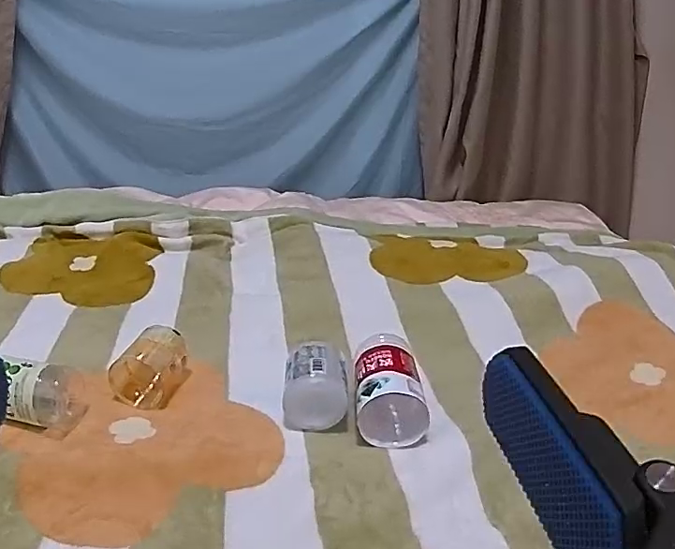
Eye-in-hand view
- What's the distance from my viewpoint to the surface at 506,340 in centimeters?
= 63.7
- So which is further, the amber cup or the surface at 332,104?
= surface at 332,104
- Give a pixel on a red-labelled bottle, and its distance along the optical axis in centimeters.
= 388,390, 47.3 cm
